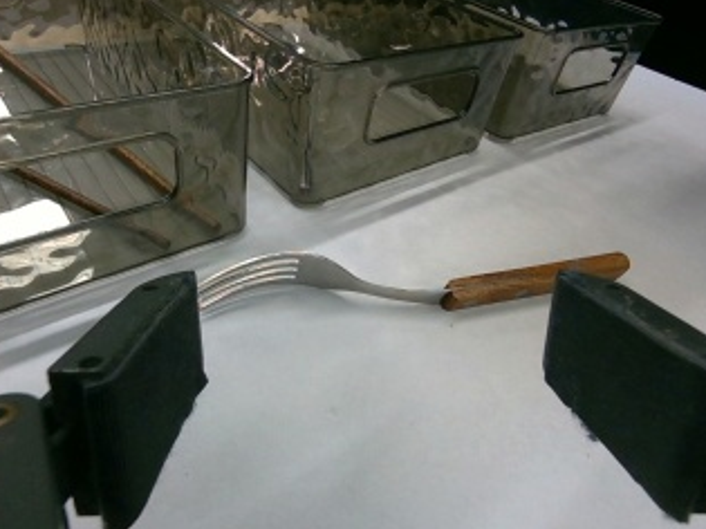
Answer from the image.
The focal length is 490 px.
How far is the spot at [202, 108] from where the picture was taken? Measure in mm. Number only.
178
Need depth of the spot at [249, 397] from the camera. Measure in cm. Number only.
17.0
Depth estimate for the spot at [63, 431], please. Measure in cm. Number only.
6.2
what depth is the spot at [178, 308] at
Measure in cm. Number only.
8.4
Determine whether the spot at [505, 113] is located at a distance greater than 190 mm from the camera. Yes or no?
yes
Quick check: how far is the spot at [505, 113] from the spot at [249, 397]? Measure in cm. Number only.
26.4
